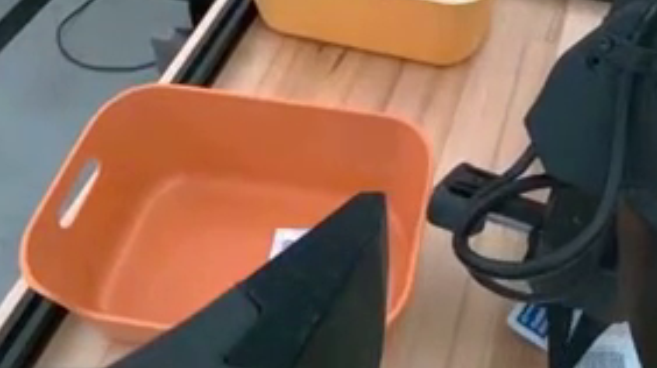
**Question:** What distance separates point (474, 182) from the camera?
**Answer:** I'd say 40.1 cm.

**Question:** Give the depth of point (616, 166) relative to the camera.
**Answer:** Point (616, 166) sits about 27.1 cm away.

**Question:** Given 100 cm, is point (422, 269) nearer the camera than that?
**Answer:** yes

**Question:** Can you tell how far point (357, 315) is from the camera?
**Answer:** I'd say 8.4 cm.

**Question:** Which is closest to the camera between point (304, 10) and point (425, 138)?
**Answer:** Point (425, 138), it seems.

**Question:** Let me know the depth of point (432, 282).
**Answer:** It's 47.0 cm away.

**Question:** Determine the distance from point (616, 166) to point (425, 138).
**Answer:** My estimate is 17.4 cm.

